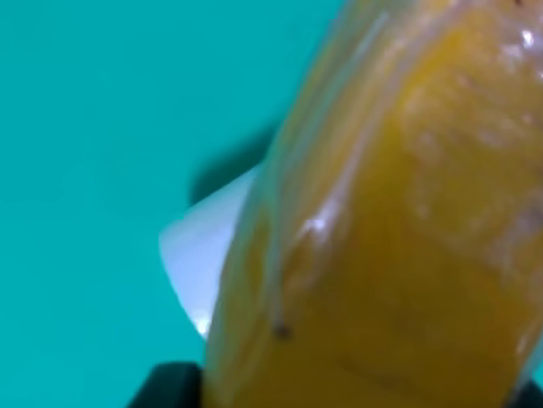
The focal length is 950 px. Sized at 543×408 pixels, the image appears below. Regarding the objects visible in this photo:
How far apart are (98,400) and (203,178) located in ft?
0.276

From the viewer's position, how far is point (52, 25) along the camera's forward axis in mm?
276

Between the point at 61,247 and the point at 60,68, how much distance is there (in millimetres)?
56

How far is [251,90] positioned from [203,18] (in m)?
0.025

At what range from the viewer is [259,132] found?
282 mm

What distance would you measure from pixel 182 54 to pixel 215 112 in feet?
0.063

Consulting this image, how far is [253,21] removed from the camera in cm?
27.2

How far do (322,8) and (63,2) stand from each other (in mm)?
74

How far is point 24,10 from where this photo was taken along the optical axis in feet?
0.903

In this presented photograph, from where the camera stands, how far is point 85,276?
30.0 centimetres

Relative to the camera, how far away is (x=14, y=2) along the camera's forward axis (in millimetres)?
275

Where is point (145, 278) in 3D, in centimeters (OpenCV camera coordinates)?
(-3.9, 2.3, 29.9)

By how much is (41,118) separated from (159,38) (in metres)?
0.043

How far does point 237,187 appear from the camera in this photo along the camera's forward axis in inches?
10.01

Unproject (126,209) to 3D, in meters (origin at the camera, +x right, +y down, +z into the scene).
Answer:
(-0.044, 0.002, 0.292)

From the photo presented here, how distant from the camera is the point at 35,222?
295 millimetres

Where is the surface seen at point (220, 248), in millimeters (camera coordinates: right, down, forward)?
(-13, 12, 250)

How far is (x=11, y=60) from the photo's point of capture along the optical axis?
28.0 centimetres
